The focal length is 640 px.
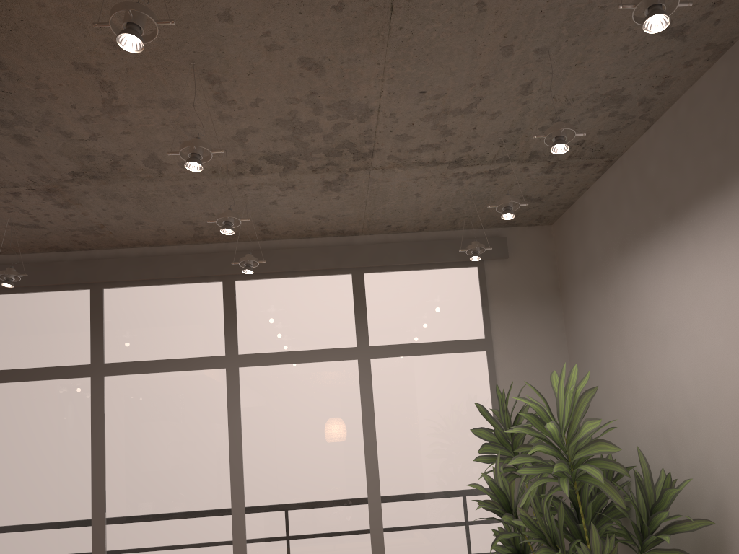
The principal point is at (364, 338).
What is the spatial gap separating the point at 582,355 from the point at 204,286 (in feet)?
9.69

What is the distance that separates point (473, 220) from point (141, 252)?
2625 mm

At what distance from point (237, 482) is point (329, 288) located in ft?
5.41

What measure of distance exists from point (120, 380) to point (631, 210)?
3.79 m

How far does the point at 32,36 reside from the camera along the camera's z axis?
8.05 ft

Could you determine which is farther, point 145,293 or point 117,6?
point 145,293

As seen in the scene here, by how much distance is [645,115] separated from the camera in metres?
3.46

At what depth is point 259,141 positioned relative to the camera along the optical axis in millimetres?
3434

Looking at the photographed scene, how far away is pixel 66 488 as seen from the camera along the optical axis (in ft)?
15.5

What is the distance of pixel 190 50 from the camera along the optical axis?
2.61 meters

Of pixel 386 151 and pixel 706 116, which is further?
pixel 386 151

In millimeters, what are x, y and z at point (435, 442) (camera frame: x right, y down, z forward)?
(543, 798, 4898)

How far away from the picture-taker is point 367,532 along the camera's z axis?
15.6 feet

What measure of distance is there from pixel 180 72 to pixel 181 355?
102 inches

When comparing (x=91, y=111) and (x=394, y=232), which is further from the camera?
(x=394, y=232)

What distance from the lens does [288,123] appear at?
10.7ft

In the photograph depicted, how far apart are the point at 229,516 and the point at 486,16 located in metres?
3.73

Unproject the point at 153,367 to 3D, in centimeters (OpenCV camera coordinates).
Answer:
(-162, 22, 488)

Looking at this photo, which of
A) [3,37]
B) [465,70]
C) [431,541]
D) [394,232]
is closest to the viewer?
[3,37]

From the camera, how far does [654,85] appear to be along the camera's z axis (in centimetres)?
315

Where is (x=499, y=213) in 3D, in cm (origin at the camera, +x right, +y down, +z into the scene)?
(103, -95, 486)

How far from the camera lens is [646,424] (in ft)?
12.7

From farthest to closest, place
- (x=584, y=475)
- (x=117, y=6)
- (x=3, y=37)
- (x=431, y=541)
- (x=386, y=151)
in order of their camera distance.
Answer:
(x=431, y=541) → (x=386, y=151) → (x=584, y=475) → (x=3, y=37) → (x=117, y=6)
